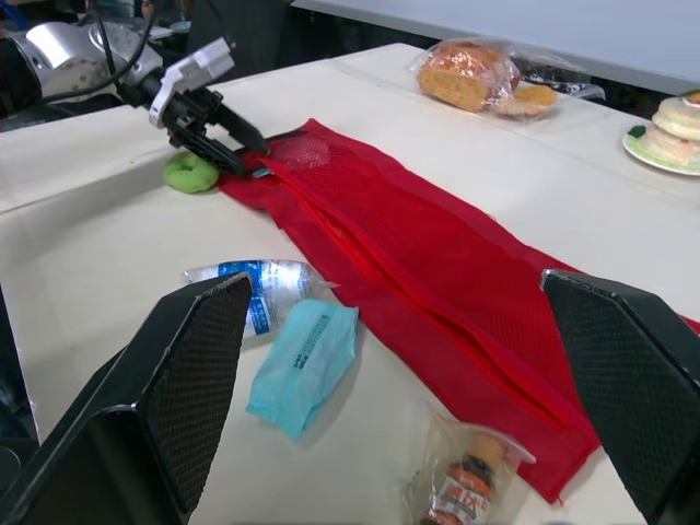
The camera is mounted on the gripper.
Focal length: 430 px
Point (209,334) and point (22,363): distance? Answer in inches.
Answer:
about 12.4 in
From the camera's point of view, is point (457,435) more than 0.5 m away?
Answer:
no
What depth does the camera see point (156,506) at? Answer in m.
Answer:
about 0.062 m
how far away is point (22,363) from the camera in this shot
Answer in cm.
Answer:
about 30.3 cm
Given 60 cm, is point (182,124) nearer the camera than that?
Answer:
yes
